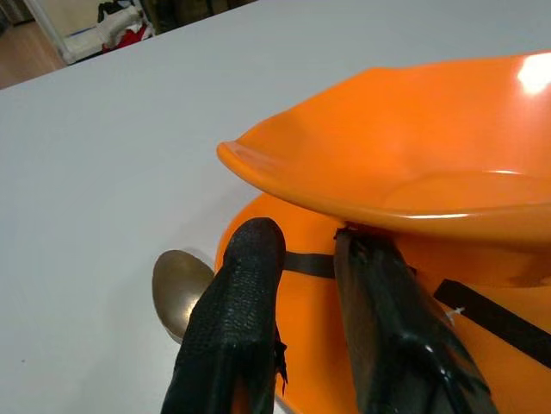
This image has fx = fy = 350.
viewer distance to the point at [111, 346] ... 0.20 m
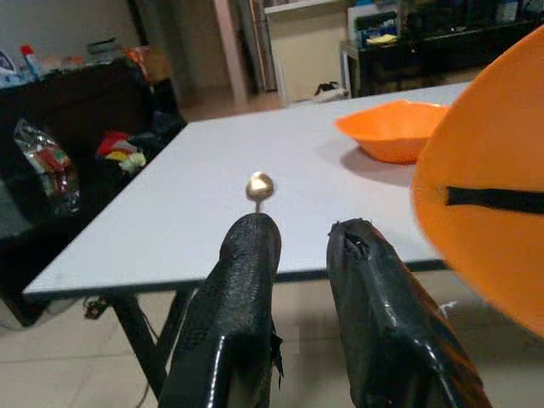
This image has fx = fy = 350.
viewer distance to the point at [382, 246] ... 0.08 m
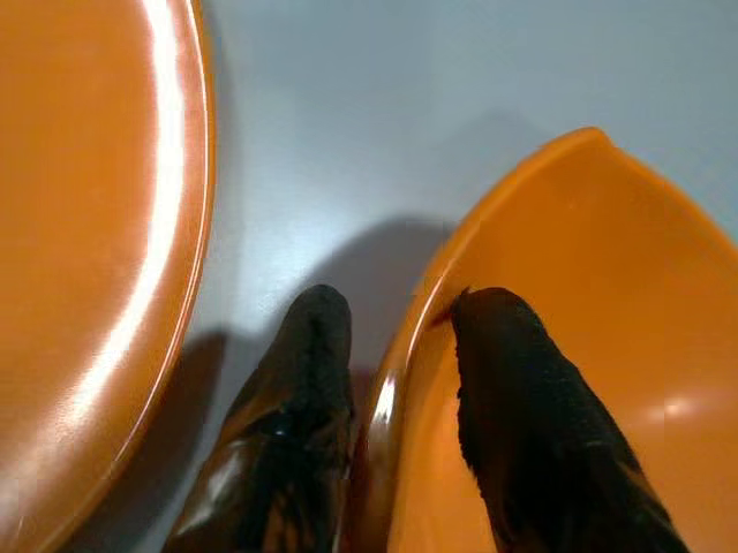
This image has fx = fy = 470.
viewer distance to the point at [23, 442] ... 0.08 m
